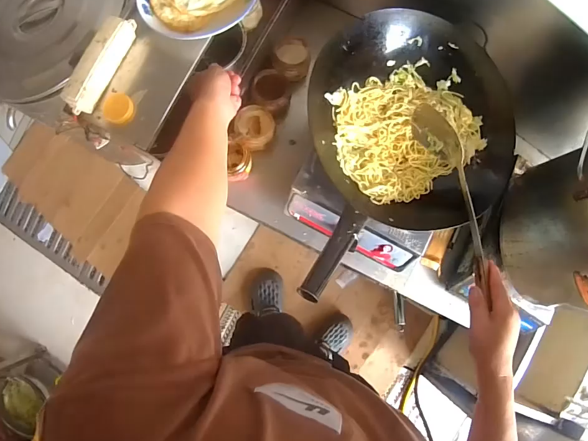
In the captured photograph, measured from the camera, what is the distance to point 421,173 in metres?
0.678

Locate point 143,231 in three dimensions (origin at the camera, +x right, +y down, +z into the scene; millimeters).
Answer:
(-136, 11, 331)

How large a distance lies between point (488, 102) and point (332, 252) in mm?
404

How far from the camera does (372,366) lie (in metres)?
1.316

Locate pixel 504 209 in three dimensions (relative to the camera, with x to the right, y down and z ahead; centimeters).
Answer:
(47.8, -1.8, 77.7)

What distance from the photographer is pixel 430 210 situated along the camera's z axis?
24.95 inches

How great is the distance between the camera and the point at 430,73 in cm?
66.2

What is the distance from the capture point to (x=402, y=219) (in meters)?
0.618

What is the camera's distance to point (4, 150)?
126.6 centimetres

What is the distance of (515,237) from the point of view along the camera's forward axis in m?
0.683

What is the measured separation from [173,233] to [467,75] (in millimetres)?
604

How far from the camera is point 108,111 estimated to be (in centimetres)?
43.8

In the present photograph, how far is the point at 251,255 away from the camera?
4.333ft

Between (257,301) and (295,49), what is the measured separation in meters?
0.834

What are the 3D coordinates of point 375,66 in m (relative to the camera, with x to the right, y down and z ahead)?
(0.154, -0.278, 0.655)

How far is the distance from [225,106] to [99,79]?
173 millimetres

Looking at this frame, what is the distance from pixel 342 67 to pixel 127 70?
359mm

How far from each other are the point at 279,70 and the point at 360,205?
1.134ft
